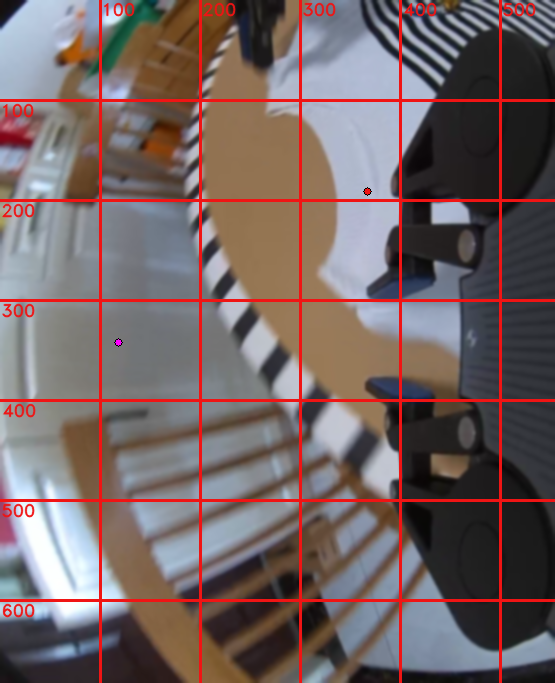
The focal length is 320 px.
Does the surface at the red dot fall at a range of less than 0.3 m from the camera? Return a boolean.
true
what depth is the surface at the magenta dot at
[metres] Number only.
0.784
